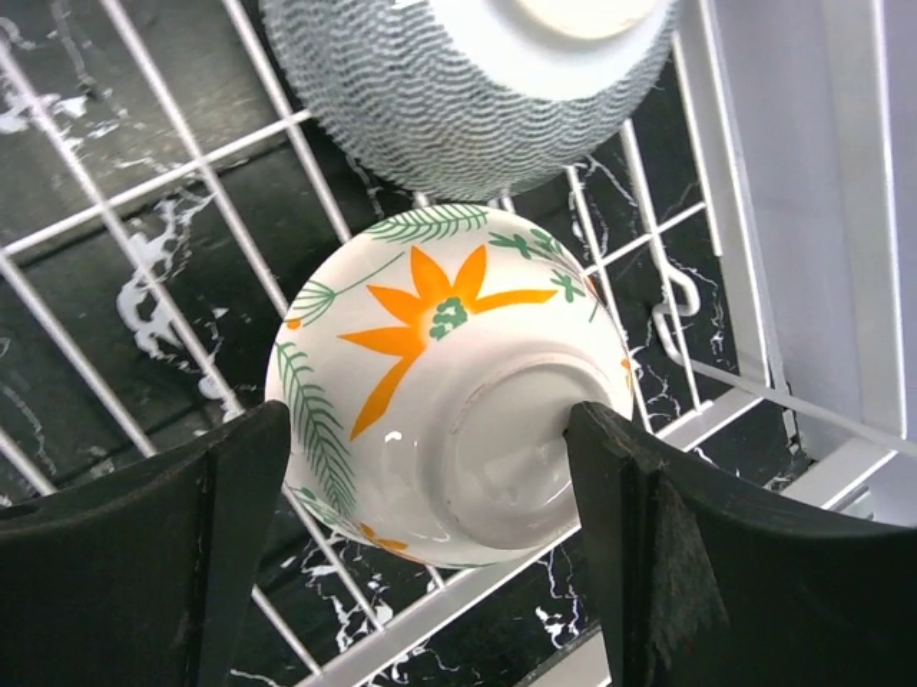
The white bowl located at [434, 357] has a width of 3.2 inches.
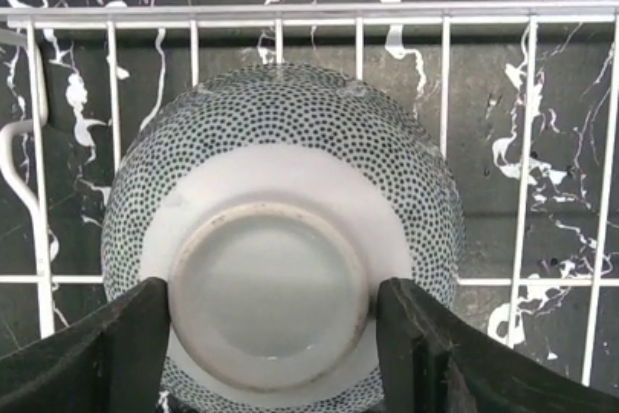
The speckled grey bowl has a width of 3.0 inches.
